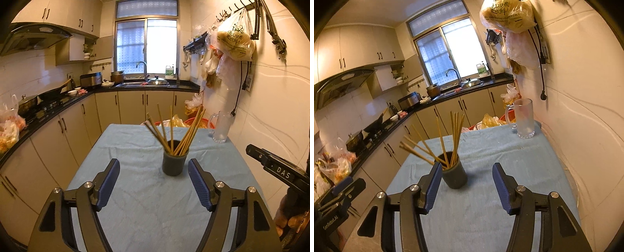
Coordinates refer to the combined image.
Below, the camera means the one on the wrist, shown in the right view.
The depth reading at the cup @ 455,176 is 33.3 centimetres.
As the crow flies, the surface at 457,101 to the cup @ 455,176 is 128.0 centimetres.
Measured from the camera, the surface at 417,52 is 170.0 centimetres away.
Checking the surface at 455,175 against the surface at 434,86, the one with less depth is the surface at 455,175.
